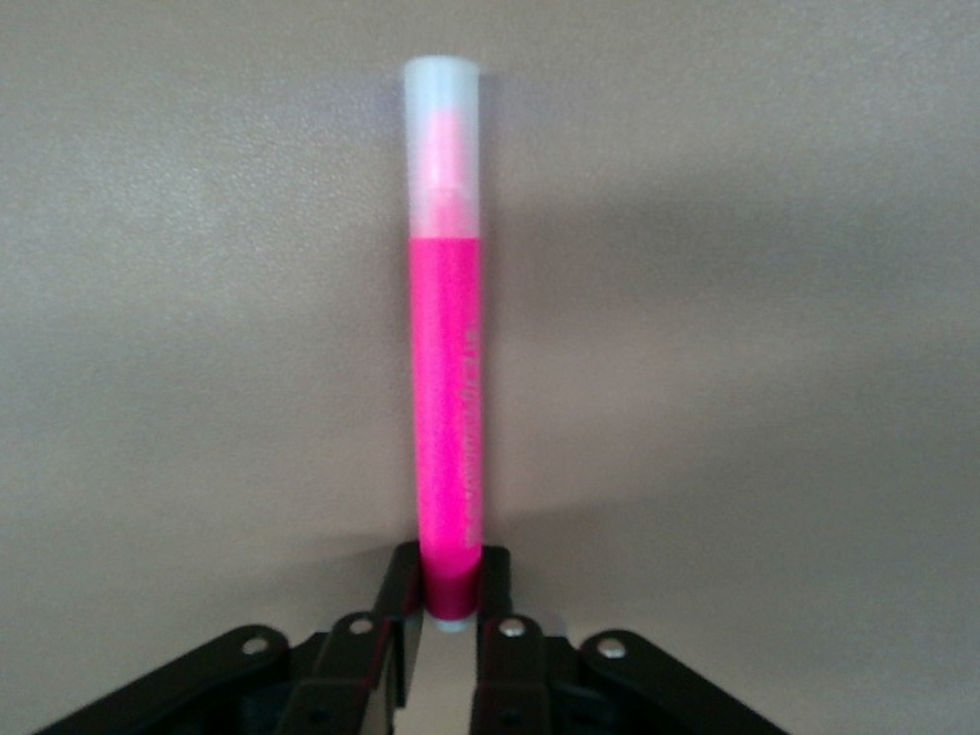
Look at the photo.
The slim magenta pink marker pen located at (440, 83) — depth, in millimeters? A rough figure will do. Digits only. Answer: 119
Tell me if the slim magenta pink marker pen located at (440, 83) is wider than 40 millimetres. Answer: No.
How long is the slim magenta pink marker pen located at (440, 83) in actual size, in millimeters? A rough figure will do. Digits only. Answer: 131
